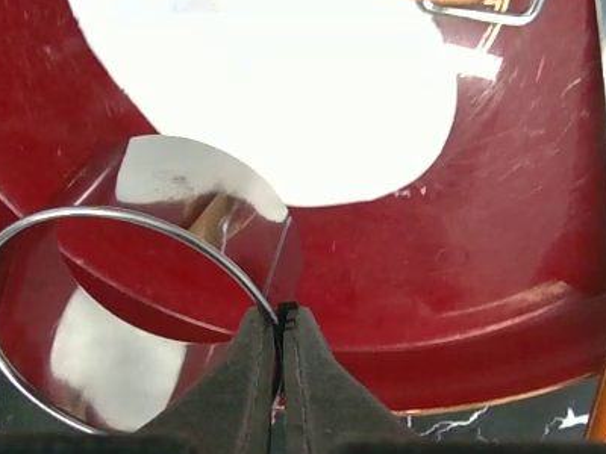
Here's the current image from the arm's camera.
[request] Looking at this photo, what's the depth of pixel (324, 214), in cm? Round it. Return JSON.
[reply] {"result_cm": 22}
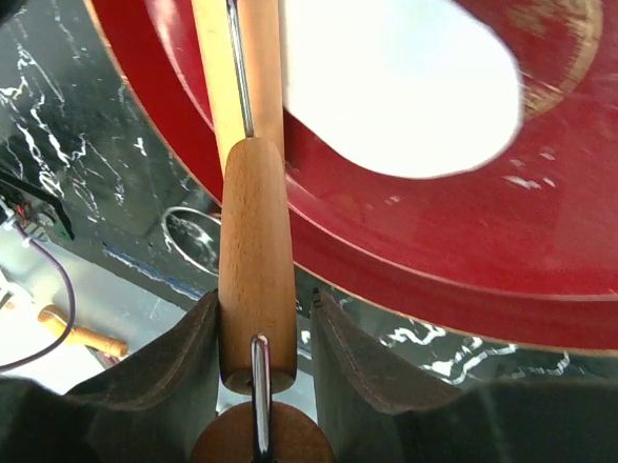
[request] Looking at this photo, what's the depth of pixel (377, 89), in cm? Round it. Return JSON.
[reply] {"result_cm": 19}
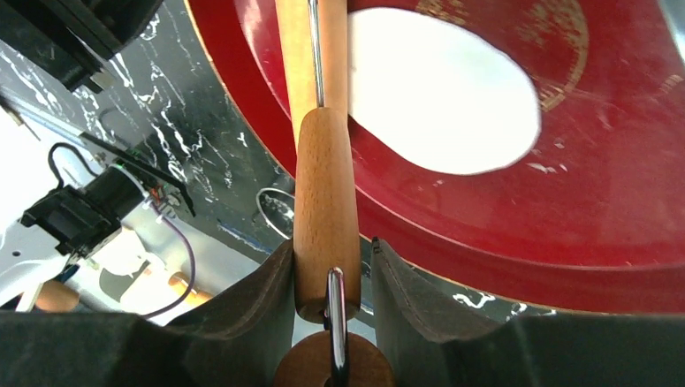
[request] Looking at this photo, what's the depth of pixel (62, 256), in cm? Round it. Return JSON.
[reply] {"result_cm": 41}
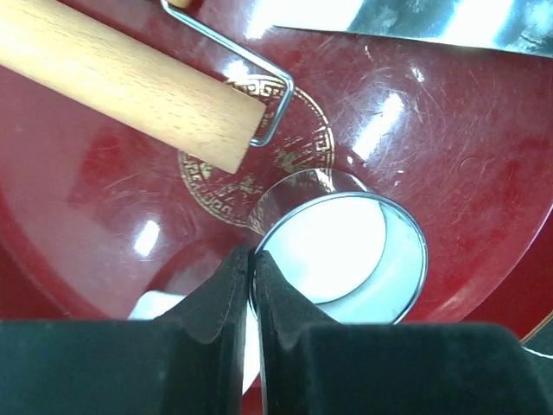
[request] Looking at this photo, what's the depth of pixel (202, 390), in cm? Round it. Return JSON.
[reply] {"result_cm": 5}
